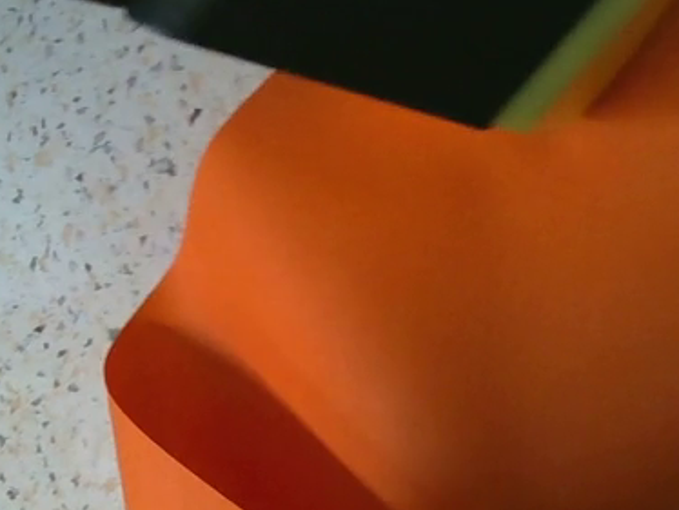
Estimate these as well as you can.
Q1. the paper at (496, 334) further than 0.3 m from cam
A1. No

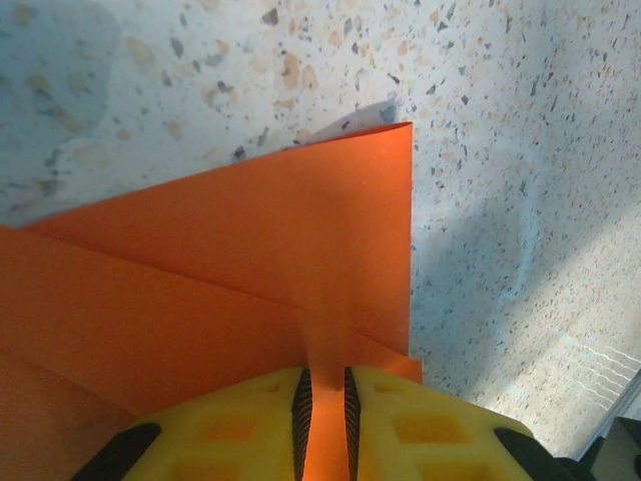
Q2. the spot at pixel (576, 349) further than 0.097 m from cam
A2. Yes

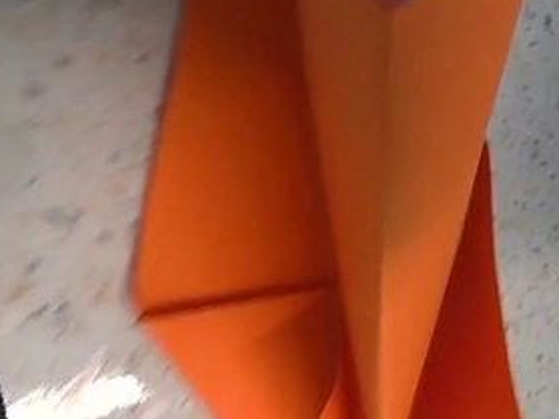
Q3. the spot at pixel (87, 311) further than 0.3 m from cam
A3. No

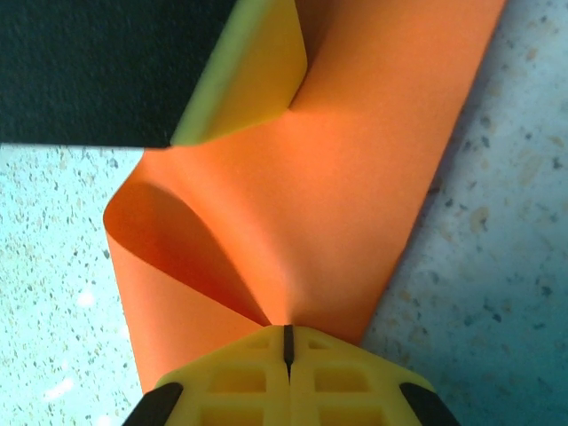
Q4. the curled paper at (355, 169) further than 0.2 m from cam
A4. No

